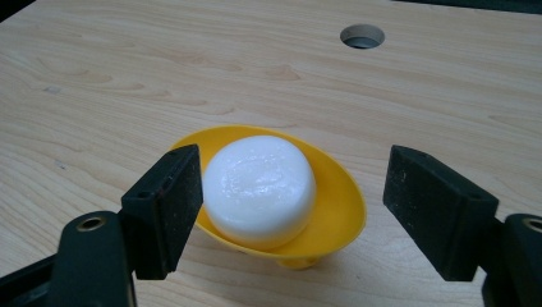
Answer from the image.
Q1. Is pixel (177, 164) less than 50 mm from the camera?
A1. no

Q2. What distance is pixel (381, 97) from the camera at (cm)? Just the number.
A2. 26.5

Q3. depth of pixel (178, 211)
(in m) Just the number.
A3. 0.078

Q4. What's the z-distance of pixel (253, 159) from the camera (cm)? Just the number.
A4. 16.3

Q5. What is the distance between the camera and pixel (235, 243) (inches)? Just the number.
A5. 5.8

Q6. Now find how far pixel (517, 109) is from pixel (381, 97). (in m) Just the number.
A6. 0.113

